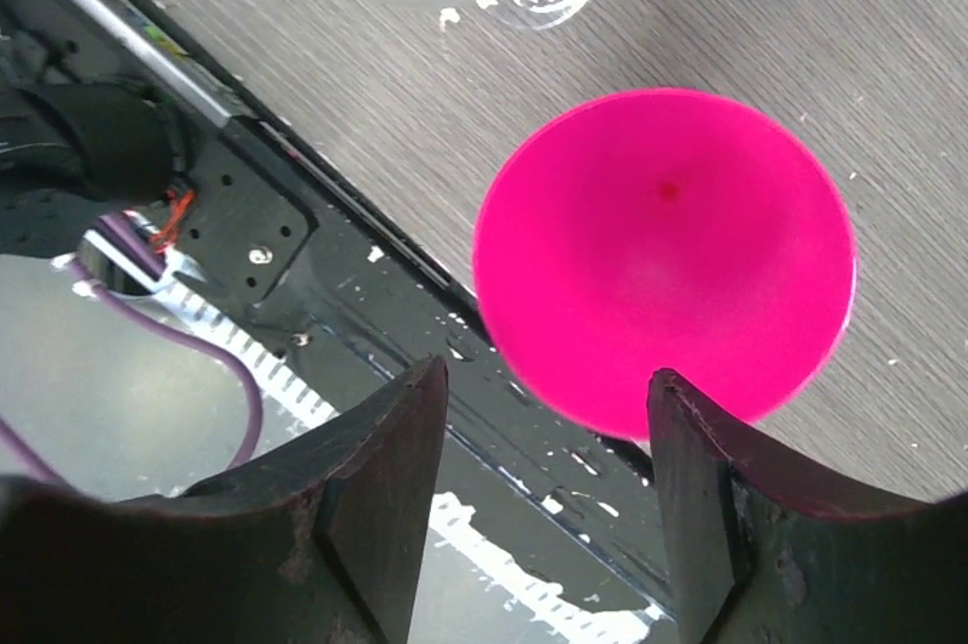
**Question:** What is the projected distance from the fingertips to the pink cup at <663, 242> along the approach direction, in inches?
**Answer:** About 1.3in, forward only.

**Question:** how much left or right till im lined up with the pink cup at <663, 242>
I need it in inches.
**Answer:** Approximately 1.2in to the right.

